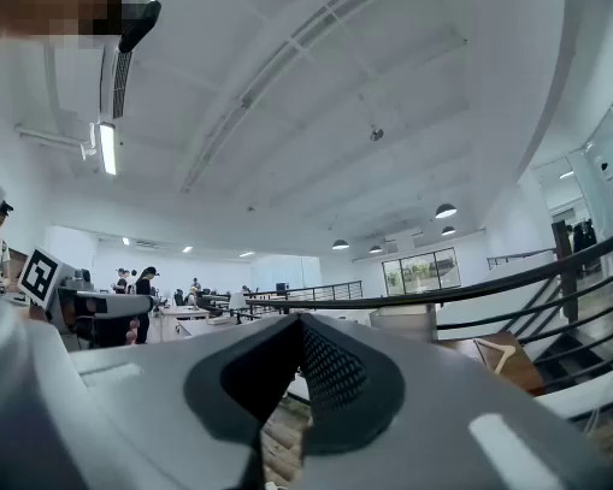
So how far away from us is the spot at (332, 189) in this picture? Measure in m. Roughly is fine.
4.9
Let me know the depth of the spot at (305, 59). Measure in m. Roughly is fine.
1.6
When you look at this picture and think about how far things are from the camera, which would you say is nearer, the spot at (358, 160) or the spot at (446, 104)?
spot at (446, 104)
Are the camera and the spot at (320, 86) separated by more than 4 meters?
No.
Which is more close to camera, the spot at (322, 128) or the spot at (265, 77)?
spot at (265, 77)
